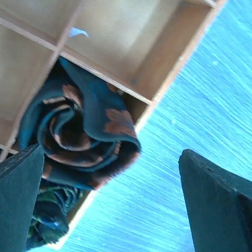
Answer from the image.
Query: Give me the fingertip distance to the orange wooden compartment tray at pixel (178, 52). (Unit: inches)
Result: That's about 4.1 inches.
